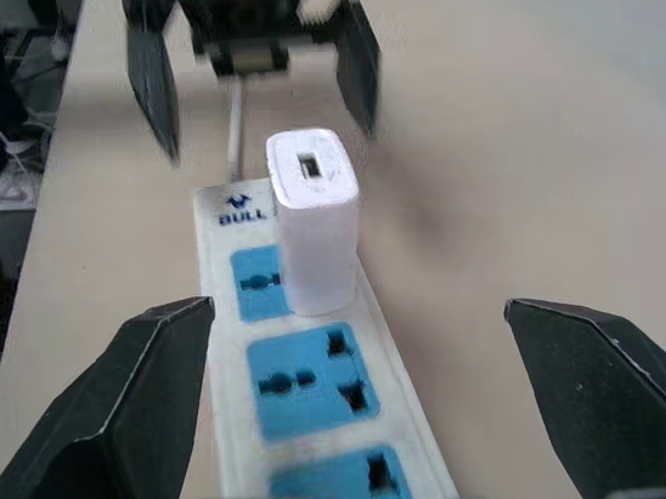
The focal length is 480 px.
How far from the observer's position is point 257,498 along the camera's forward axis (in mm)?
121

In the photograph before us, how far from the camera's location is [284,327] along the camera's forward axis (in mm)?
157

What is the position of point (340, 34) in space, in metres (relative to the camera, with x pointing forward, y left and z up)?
(0.221, -0.003, 0.098)

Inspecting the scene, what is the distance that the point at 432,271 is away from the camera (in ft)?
0.734

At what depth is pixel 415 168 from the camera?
0.910 ft

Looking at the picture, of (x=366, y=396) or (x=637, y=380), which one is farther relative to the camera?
(x=366, y=396)

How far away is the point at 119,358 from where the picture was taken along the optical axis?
0.067m

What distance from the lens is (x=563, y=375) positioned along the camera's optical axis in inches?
3.25

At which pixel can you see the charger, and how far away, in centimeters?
(314, 236), 13.8 centimeters

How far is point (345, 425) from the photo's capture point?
136mm

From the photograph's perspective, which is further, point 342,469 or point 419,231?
point 419,231

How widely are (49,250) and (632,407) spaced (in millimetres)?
243

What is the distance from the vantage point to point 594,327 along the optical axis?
76mm

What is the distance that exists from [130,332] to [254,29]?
0.175m

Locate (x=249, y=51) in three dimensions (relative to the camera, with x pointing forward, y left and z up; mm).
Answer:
(216, 37, 88)

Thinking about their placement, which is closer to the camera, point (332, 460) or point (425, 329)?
point (332, 460)

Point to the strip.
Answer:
(304, 387)

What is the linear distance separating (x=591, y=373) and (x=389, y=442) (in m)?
0.072
